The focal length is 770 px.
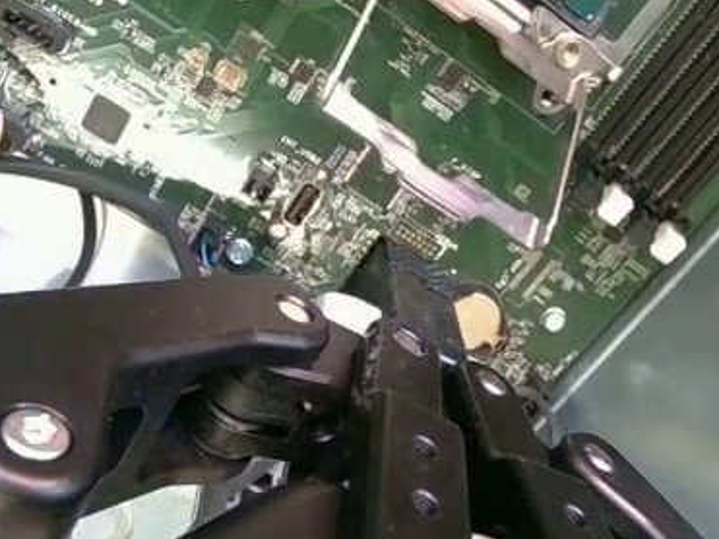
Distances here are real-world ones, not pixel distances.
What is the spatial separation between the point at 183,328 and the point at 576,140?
159mm

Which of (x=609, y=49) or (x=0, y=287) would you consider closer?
(x=609, y=49)

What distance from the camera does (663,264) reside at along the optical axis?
9.60 inches

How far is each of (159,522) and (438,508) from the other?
11.1cm

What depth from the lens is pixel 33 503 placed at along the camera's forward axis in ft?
0.214

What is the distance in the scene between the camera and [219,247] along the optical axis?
0.779ft

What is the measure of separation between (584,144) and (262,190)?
9.5 cm

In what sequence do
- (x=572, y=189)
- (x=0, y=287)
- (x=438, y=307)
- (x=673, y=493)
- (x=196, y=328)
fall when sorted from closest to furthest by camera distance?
(x=196, y=328), (x=438, y=307), (x=673, y=493), (x=572, y=189), (x=0, y=287)

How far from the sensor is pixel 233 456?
113 millimetres

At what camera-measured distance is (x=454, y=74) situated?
8.59 inches

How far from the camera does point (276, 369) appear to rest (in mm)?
116

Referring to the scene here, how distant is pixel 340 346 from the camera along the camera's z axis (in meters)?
0.132

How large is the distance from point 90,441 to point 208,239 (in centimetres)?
15.4

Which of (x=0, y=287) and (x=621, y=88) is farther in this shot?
(x=0, y=287)

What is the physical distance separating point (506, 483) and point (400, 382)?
0.91 inches

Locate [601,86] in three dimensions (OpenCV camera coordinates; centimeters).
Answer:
(6.8, -5.1, 22.1)

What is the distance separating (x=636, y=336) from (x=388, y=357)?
0.142 m

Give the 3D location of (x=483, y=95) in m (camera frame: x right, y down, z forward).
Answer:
(0.035, -0.049, 0.221)

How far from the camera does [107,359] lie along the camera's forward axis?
86mm

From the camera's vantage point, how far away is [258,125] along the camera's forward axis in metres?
0.224

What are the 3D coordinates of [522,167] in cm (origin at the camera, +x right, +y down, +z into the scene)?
(4.8, -3.0, 23.0)

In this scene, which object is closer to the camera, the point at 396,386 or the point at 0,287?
the point at 396,386

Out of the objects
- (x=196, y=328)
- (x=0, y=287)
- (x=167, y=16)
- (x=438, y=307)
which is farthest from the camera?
(x=0, y=287)
